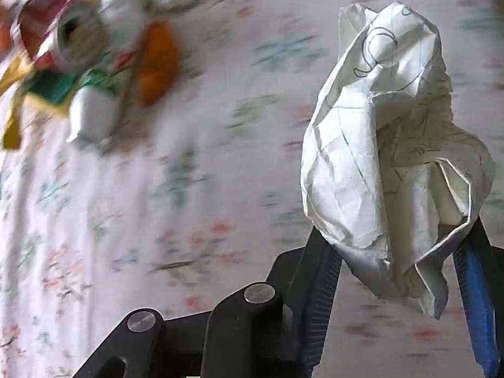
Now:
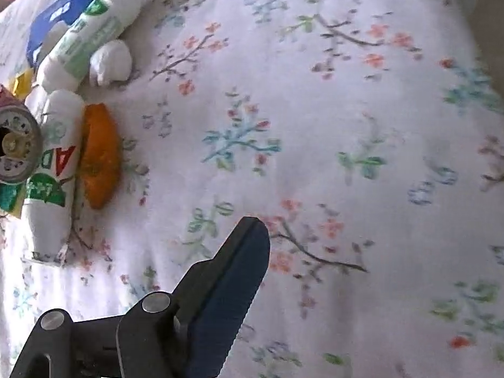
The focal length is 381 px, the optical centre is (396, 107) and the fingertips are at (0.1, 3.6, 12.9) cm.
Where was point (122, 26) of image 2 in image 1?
out of view
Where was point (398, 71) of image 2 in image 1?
[428, 5]
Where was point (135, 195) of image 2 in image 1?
[185, 93]
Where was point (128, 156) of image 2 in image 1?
[183, 63]
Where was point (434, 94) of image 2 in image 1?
[457, 22]
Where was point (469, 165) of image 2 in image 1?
[480, 75]
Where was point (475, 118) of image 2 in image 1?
[489, 42]
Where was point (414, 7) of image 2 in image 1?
out of view
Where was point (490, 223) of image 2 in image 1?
[492, 120]
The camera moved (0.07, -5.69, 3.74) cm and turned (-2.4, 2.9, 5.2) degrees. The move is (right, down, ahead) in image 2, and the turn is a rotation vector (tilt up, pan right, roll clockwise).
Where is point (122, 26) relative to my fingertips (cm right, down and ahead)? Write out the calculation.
Match in image 1: out of view, so can't triangulate
Estimated depth ≈ 22.0 cm
Right of the camera ≈ -20.0 cm
Down from the camera ≈ -5.9 cm
From the fingertips = (right, down, depth) − fingertips = (-20.0, -5.9, 22.0) − (0.1, 3.6, 12.9) = (-20.1, -9.5, 9.1) cm
Between the fingers? no
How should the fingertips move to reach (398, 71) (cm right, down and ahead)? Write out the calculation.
Match in image 1: (428, 5)
Lens distortion: small
Without the rotation = (428, 5) rotated by (2.4, -2.9, -5.2) degrees = (399, -14)
Disparity in y = -14 − 71 = -85 px
Pixels from centre = -14 − 107 = -121 px
Depth = (focal length × move down − pixels from centre × move ahead) / disparity = (381 × (-5.69) − (-121) × 3.74) / (-85) = (-2167.89 − (-452.54)) / (-85) = -1715.35 / (-85) = 20.2 cm
Right of the camera = (x − centre x) × depth / focal length = (398 − 396) × 20.2 / 381 = 0.1 cm
Down from the camera = (y − centre y) × depth / focal length = (71 − 107) × 20.2 / 381 = -1.9 cm
From the fingertips = (right, down, depth) − fingertips = (0.1, -1.9, 20.2) − (0.1, 3.6, 12.9) = (0.0, -5.5, 7.3) cm
Between the fingers? no
